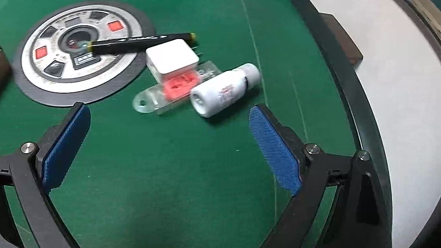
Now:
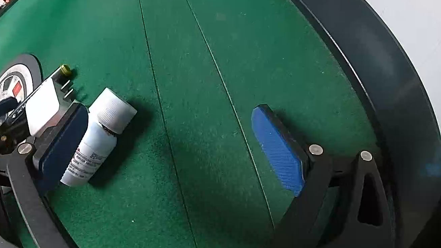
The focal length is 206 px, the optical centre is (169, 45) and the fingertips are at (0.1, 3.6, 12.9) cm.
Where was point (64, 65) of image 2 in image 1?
[193, 34]
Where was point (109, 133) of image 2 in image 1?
[246, 87]
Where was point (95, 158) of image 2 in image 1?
[234, 98]
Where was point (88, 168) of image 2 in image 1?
[228, 103]
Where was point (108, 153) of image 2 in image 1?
[238, 99]
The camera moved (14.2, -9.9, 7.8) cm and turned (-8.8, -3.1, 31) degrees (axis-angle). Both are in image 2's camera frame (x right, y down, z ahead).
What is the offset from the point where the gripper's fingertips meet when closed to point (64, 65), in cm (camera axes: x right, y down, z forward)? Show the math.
In image 1: (193, 34)
Lens distortion: too large to triangulate
Estimated depth: about 21.0 cm
Right of the camera: about -11.8 cm
Down from the camera: about 2.3 cm
From the fingertips = (right, down, depth) - fingertips = (-11.8, 2.3, 21.0) - (0.1, 3.6, 12.9) = (-11.9, -1.3, 8.1) cm
Between the fingers? no
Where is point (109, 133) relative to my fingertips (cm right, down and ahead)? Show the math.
In image 1: (246, 87)
Lens distortion: too large to triangulate
Estimated depth: about 13.4 cm
Right of the camera: about -4.3 cm
Down from the camera: about 6.3 cm
From the fingertips = (right, down, depth) - fingertips = (-4.3, 6.3, 13.4) - (0.1, 3.6, 12.9) = (-4.4, 2.7, 0.5) cm
Between the fingers? no
